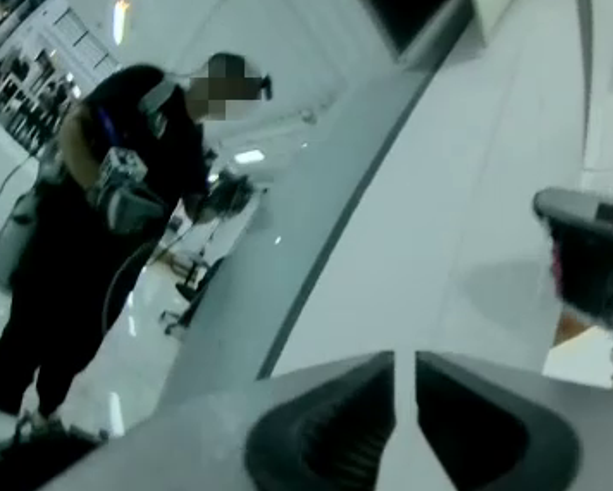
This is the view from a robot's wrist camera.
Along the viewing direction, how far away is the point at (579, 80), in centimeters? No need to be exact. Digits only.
27
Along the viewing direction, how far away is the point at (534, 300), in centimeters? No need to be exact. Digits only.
22
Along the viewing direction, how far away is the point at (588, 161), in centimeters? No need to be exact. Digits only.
105
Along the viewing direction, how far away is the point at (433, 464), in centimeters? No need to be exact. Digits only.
22
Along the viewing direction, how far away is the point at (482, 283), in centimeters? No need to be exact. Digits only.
27
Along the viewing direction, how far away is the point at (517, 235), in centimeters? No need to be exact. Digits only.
26
